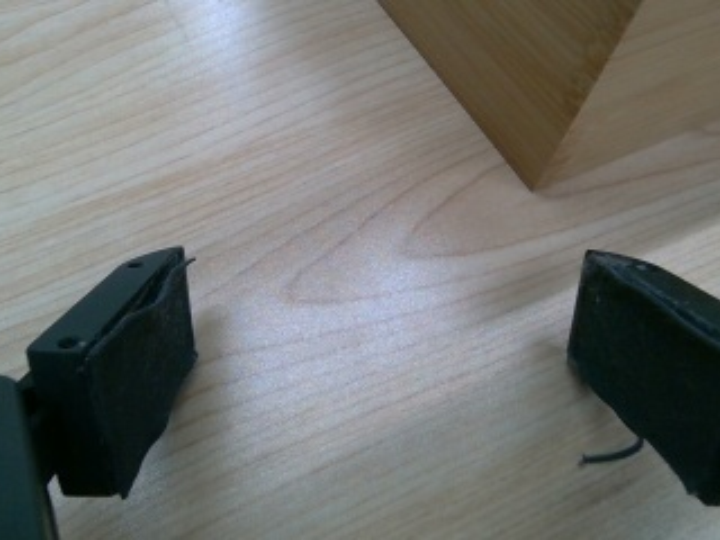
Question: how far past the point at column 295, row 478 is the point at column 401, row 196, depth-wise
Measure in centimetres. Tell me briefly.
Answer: About 3.1 centimeters.

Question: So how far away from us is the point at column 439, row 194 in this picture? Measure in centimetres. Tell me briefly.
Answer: About 12.6 centimeters.

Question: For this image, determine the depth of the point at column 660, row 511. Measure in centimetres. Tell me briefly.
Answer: 9.4 centimeters from the camera.

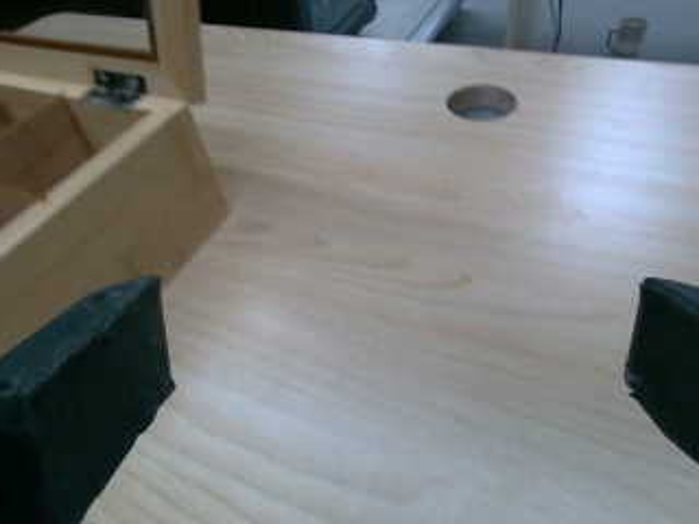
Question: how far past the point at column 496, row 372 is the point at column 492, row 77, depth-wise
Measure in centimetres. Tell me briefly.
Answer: About 16.0 centimeters.

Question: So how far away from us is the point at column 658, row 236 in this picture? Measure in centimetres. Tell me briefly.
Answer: About 23.4 centimeters.

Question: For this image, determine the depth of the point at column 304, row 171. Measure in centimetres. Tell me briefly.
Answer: 31.3 centimeters from the camera.

